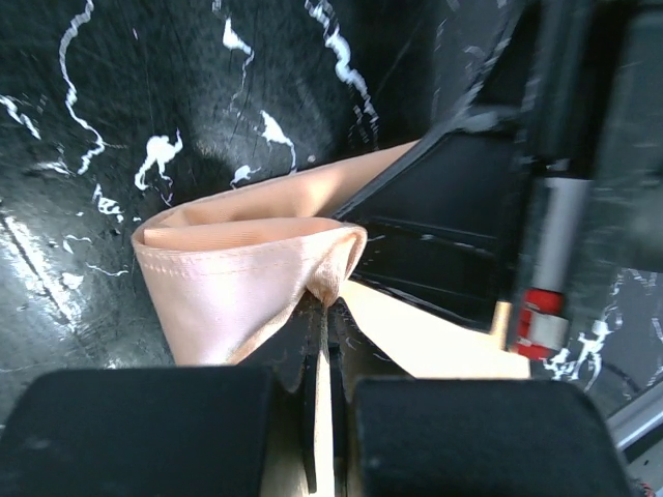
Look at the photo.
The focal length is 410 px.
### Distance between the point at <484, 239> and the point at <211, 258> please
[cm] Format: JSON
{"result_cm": 8.4}

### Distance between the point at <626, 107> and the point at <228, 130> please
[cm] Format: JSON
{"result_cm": 12.0}

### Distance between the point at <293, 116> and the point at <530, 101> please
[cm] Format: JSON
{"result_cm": 8.7}

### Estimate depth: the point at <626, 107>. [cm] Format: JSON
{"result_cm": 8.4}

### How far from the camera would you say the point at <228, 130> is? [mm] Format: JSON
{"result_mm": 148}

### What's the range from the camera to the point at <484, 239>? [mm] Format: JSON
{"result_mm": 126}

